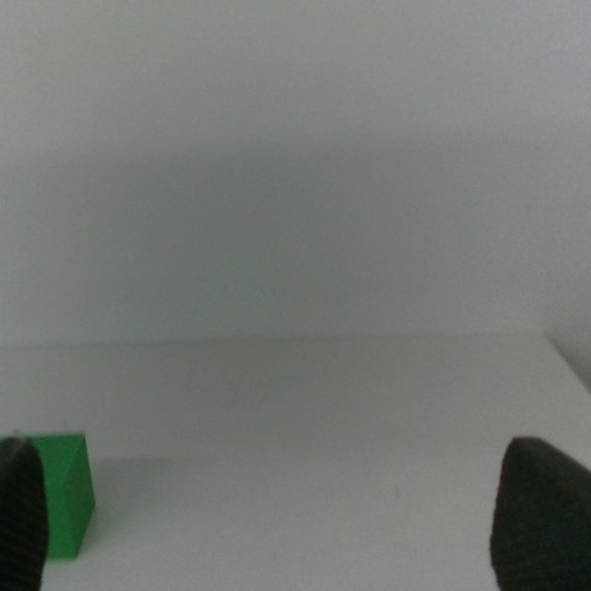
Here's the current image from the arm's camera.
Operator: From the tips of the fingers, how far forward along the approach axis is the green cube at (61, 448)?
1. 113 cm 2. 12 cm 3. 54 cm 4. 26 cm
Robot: 4
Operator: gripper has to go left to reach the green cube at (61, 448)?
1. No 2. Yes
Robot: 2
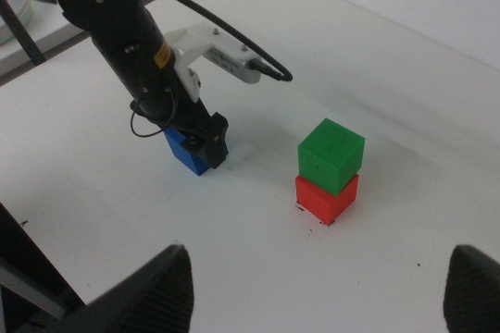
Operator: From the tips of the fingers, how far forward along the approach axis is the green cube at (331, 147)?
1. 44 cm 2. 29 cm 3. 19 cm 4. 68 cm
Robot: 2
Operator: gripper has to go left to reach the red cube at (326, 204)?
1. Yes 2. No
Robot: 2
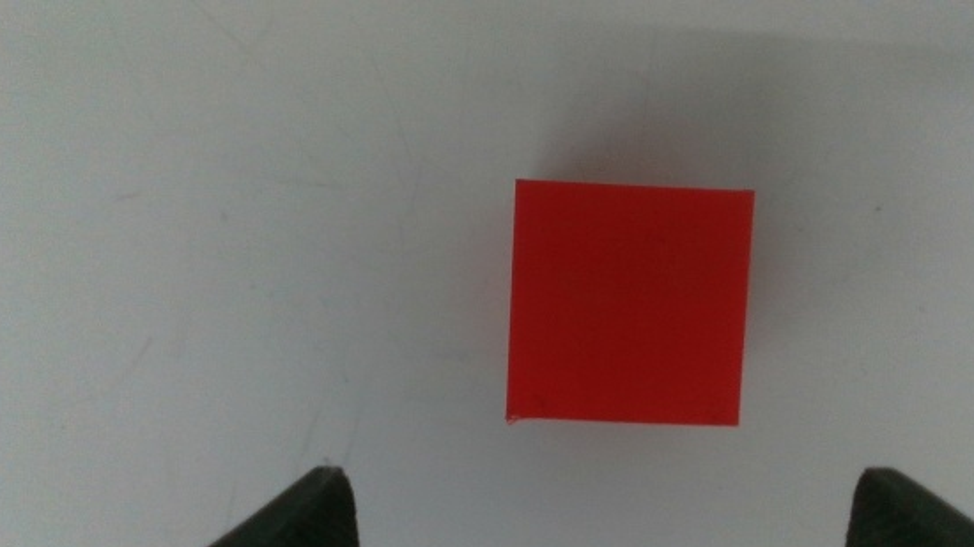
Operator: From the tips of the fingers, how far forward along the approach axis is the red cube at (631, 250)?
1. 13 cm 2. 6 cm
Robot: 2
